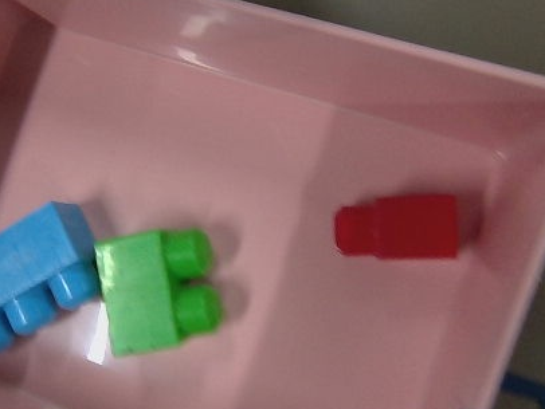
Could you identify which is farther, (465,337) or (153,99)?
(153,99)

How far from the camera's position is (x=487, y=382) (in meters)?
0.235

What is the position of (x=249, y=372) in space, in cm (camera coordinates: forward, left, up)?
(34.6, 1.3, -9.3)

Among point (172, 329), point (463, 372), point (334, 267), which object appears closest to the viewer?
point (463, 372)

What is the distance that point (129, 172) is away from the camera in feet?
1.197

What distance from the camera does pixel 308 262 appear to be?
0.344 m

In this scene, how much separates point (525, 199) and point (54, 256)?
23.6 cm

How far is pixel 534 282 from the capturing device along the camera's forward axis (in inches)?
9.22

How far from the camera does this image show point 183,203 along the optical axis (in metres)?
0.358

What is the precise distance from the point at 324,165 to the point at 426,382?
0.125 metres

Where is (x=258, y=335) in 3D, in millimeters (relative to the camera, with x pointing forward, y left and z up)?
(346, 8, -73)

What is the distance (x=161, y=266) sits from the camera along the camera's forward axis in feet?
1.053

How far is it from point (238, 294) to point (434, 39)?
174 mm

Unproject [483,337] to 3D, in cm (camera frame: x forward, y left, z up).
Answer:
(26.0, -8.5, -5.3)

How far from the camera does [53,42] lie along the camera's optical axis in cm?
37.8

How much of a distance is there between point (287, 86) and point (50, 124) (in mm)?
149

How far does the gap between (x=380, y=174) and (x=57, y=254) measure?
0.181 metres

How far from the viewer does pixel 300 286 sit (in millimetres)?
344

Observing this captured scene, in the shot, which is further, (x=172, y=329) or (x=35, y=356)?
(x=35, y=356)

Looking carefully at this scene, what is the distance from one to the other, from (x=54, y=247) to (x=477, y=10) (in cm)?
26.0

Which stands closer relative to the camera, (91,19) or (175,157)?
(91,19)

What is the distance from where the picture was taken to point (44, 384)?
14.41 inches

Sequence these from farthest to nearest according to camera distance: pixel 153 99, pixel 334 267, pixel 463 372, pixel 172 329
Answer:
pixel 153 99 > pixel 334 267 > pixel 172 329 > pixel 463 372
